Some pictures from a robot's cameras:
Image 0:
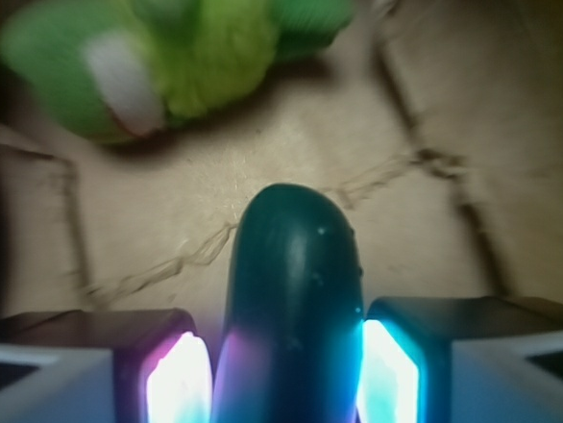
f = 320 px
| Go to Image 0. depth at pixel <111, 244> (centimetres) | 8.4 |
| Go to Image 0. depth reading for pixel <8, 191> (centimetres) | 8.3 |
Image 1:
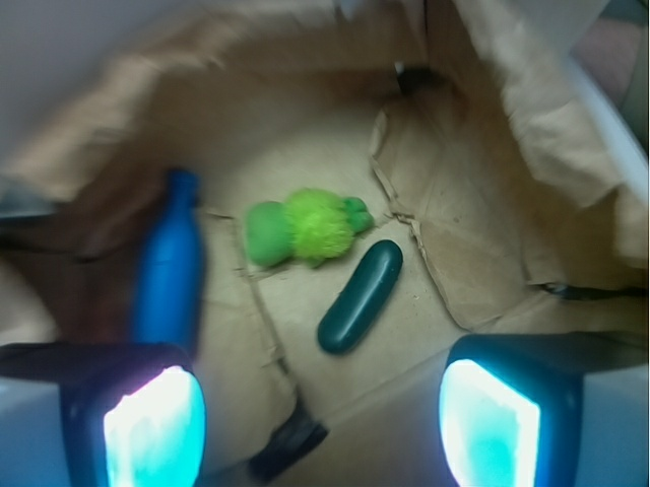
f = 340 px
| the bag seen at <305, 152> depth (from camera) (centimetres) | 22.0 |
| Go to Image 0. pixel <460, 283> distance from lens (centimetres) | 8.6 |
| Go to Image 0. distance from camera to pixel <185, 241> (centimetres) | 8.6 |
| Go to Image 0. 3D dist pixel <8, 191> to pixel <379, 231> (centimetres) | 10.6 |
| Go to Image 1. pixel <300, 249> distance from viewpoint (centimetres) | 18.8 |
